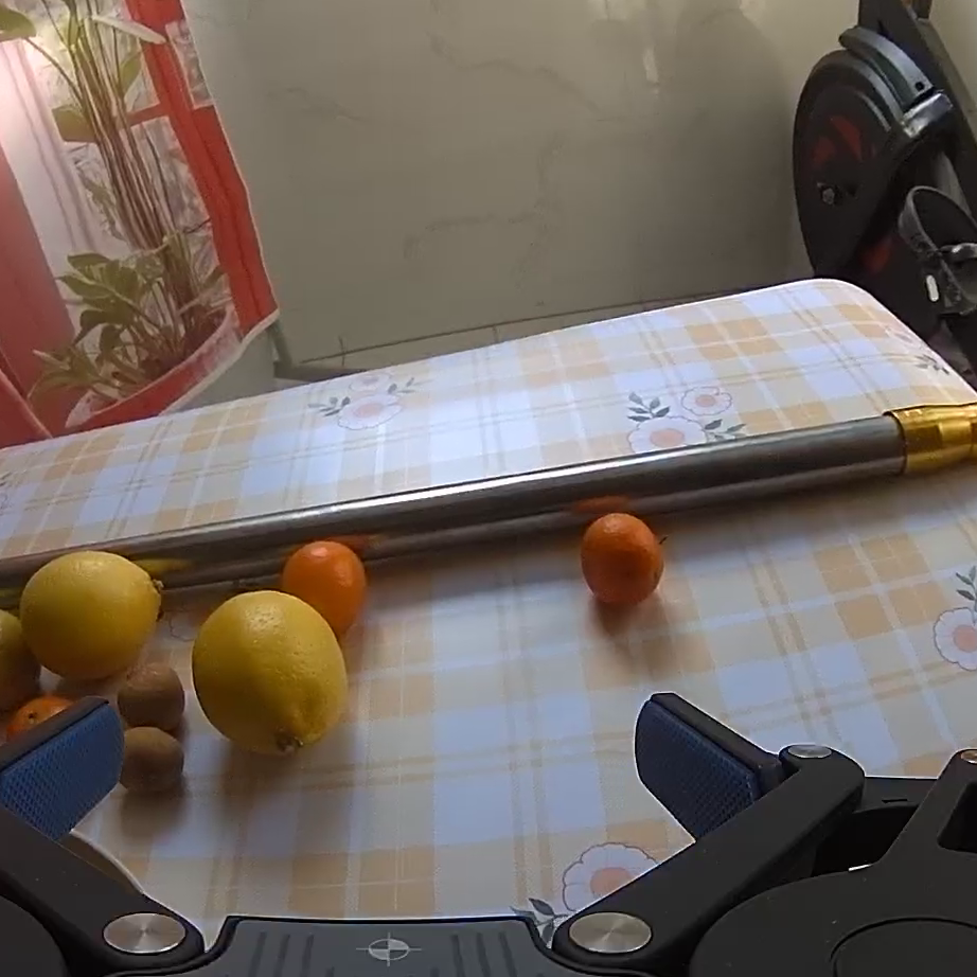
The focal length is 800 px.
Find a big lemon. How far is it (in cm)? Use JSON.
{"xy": [268, 672], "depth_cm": 26.4}
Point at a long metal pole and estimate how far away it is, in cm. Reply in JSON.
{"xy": [311, 523], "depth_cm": 34.7}
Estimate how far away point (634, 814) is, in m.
0.24
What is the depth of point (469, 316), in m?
1.46
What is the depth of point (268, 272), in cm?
139.2
